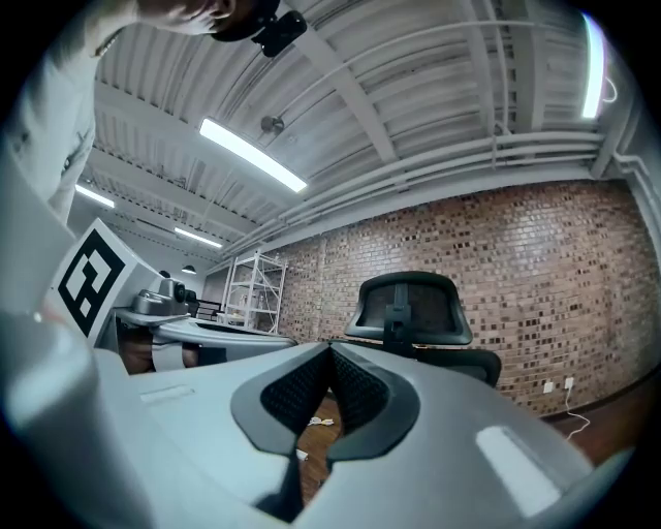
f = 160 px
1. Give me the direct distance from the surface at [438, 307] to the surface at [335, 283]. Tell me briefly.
Estimated: 5.8 ft.
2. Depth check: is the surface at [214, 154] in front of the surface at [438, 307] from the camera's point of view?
No.
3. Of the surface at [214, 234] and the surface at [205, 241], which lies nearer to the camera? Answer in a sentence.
The surface at [205, 241] is closest.
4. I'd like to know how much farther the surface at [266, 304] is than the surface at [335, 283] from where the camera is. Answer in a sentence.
The gap is 2.5 ft.
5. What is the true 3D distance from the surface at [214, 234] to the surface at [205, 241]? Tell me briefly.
Somewhere around 2.8 ft.
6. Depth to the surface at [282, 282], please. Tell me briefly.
About 9.0 ft from the camera.
